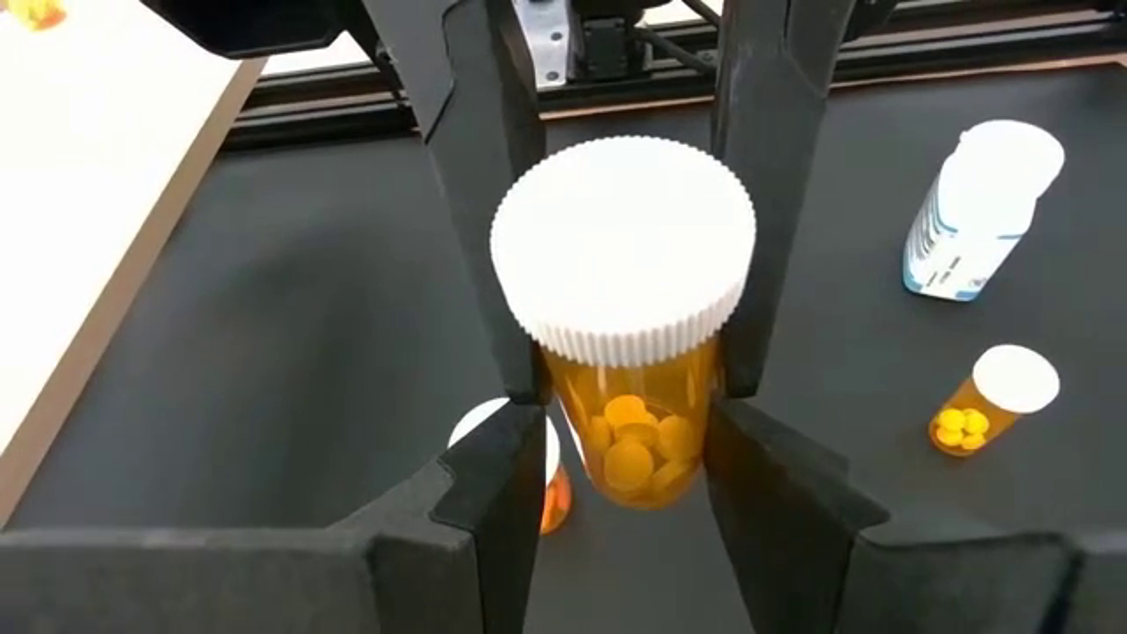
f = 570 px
[request] Tell me how long the white bottle located at (1004,166) is, end to end. Roughly is fine.
[reply] It measures roughly 90 mm.
[request] Need depth of the white bottle located at (1004,166) from the camera. Roughly is fine.
[reply] I'd estimate 250 mm.
[request] How much jaw opening does the white cap located at (624,222) require? Roughly is fine.
[reply] Something like 27 mm.
[request] How much is the distance from the white cap located at (624,222) to the small bottle located at (1011,386)? Roughly is fine.
[reply] Estimated: 232 mm.
[request] Which one is closer to the lens, the white cap located at (624,222) or the small bottle located at (1011,386), in this image?
[reply] It looks like the white cap is nearer.
